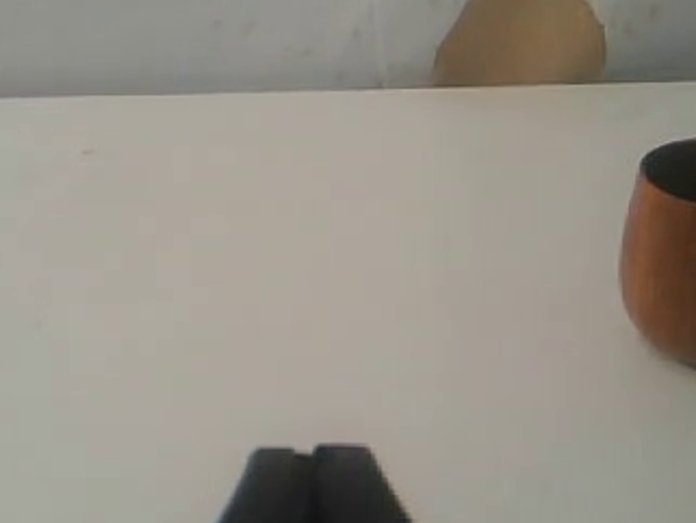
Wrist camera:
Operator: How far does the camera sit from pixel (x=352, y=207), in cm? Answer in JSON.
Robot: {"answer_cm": 57.2}
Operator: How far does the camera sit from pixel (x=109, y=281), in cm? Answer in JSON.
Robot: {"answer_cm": 51.9}
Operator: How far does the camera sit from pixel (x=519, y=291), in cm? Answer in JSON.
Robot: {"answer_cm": 49.0}
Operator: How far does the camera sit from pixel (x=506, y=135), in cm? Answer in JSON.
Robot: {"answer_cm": 64.2}
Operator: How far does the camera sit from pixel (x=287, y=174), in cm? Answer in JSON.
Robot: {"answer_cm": 61.5}
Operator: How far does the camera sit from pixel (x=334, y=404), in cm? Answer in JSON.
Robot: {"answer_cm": 42.6}
